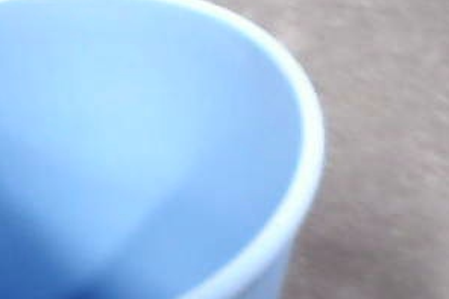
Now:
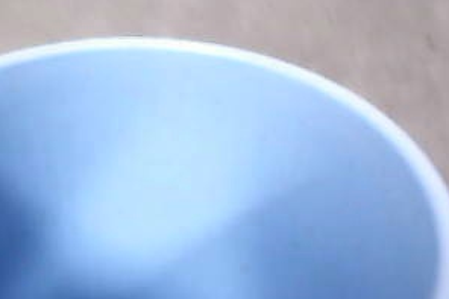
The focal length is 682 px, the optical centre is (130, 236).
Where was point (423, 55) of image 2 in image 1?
out of view
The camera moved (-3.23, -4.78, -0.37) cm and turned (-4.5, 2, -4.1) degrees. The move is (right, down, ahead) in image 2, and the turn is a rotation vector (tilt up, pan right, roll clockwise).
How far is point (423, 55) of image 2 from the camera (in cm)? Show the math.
Match in image 1: out of view, so can't triangulate
Depth ≈ 31.2 cm
